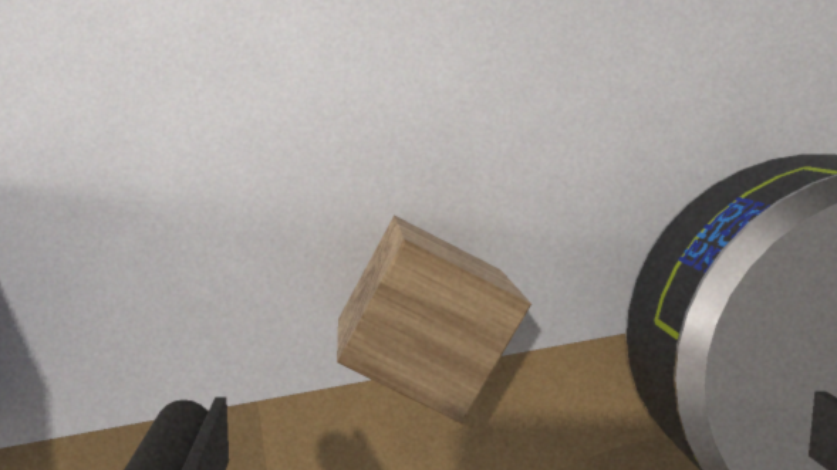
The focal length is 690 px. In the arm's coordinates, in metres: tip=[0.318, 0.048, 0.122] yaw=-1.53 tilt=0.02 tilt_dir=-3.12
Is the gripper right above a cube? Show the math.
Cube: pixel (428, 320)
Going straight down, the gripper lands at: (471, 338)
Offset right in the picture ~ -0.010 m
Offset up in the picture ~ 0.003 m
Picture right, in the arm's axes = (cos(yaw), sin(yaw)) = (cos(-1.53), sin(-1.53)) = (0.041, -0.999)
Picture up, in the arm's axes = (-sin(yaw), cos(yaw)) = (0.999, 0.041)
Move = offset right * picture right + offset up * picture up = -0.010 * (0.041, -0.999) + 0.003 * (0.999, 0.041) = (0.003, 0.010) m
Goal = tip + move = (0.318, 0.048) + (0.003, 0.010) = (0.321, 0.058) m
Length of the move = sqrt(0.003**2 + 0.010**2) = 0.010 m
Lined up (within 0.02 m)? 0.010 < 0.02, so yes
